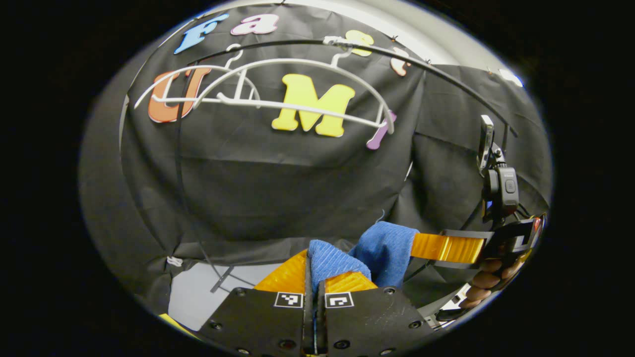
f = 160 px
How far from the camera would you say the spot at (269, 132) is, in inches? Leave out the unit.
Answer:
23
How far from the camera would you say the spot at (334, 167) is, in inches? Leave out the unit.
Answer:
32
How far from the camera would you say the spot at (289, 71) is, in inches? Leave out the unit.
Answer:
19
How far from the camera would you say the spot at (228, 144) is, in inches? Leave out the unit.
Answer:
22
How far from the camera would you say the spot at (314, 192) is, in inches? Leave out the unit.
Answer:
33
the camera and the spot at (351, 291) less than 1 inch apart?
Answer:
no
